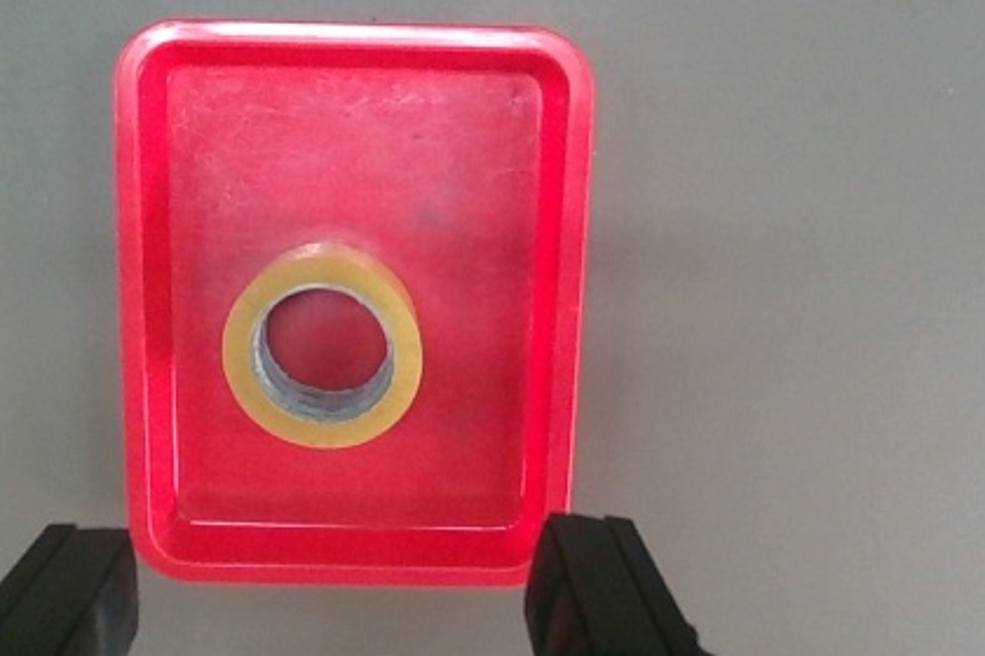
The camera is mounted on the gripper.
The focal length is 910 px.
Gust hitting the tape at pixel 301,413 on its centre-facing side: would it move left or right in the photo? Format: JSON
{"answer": "left"}
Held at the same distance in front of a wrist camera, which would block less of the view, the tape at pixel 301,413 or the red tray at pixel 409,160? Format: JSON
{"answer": "the tape"}
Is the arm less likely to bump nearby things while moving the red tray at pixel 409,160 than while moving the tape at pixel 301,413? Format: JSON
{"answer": "no"}
